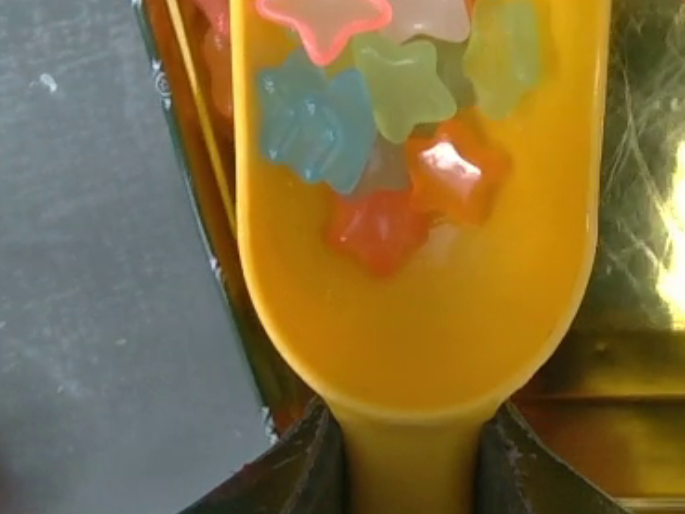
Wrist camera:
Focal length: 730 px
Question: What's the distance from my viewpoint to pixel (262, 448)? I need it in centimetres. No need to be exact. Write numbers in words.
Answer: twenty centimetres

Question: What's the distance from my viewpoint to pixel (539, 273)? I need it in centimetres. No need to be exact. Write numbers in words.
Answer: eleven centimetres

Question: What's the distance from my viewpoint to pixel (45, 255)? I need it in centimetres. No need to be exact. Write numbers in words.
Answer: eighteen centimetres

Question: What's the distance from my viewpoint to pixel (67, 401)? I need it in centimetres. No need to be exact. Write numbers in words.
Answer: twenty centimetres

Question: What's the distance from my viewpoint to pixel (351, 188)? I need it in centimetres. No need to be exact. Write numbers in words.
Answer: twelve centimetres

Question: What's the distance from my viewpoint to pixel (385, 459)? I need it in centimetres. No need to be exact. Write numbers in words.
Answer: eleven centimetres

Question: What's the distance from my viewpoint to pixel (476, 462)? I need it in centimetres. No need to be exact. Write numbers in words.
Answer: twelve centimetres

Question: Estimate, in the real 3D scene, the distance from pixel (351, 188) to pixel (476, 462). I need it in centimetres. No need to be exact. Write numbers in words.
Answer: five centimetres

